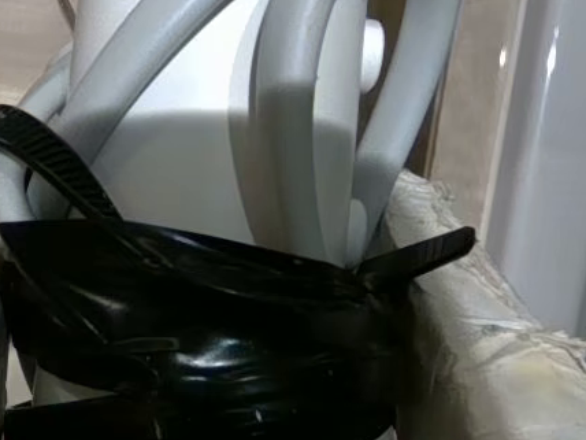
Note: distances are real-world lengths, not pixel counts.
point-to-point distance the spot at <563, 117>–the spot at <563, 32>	5.4 cm
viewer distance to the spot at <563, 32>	60.4 cm
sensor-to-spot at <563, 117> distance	60.6 cm
